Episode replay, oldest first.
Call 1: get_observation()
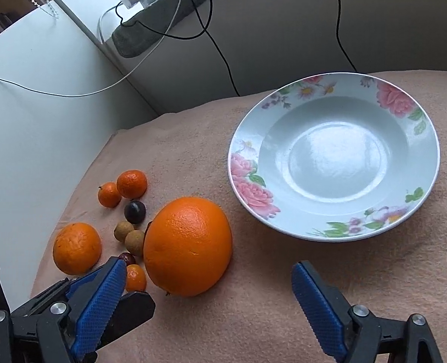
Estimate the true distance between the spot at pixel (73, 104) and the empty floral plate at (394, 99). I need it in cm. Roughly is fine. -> 54
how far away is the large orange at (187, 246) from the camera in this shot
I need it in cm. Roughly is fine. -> 14
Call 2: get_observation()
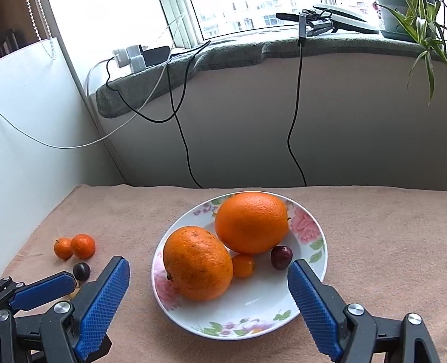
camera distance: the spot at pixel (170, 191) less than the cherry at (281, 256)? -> No.
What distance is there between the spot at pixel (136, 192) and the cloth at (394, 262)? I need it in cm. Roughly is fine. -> 41
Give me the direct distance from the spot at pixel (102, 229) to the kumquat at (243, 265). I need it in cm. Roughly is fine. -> 26
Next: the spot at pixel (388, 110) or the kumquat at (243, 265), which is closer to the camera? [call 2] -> kumquat at (243, 265)
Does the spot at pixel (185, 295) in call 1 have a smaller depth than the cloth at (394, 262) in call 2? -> Yes.
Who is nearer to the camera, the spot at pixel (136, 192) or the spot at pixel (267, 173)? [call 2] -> spot at pixel (136, 192)
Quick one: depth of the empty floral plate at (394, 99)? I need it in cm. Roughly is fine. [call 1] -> 16
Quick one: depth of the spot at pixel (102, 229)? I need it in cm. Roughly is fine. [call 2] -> 34
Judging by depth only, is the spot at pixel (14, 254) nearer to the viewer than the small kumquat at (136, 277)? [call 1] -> No.
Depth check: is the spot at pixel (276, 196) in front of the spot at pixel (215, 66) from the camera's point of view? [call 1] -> Yes.
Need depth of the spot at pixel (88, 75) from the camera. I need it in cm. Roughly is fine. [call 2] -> 50
